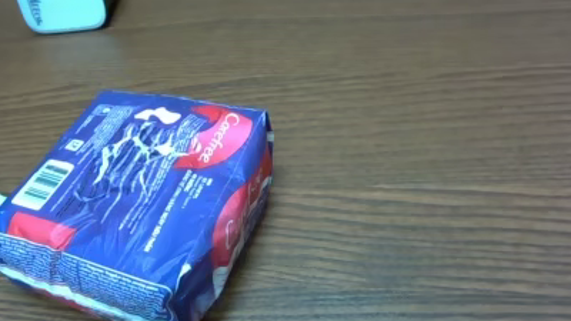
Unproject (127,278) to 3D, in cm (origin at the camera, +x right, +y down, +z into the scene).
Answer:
(-6.9, 5.2, 19.3)

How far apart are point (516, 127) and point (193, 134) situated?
218mm

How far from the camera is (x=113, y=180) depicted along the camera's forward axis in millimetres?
227

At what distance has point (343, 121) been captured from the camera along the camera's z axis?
34.2 cm

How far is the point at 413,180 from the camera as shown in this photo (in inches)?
11.80

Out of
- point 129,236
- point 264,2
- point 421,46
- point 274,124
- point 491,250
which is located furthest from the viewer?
point 264,2

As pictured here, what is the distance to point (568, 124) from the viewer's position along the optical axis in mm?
330

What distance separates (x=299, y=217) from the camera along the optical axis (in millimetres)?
281

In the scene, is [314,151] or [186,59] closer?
[314,151]

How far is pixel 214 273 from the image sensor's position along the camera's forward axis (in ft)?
0.700

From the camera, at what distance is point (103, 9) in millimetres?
451

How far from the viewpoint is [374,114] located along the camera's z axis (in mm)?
345

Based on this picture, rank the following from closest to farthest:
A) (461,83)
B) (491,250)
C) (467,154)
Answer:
(491,250) < (467,154) < (461,83)

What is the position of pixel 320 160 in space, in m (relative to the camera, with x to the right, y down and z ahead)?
(0.022, 0.000, 0.315)

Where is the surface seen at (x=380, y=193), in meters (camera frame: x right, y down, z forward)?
(0.057, 0.020, 0.293)

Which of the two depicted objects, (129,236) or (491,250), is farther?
(491,250)

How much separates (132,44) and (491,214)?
34.0cm

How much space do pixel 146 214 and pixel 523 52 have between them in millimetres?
327

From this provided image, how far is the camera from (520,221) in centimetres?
27.5

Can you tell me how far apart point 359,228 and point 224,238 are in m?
0.092

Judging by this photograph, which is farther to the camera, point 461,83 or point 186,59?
point 186,59

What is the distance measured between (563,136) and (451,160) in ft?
0.246

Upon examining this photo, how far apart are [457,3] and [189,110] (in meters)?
0.305
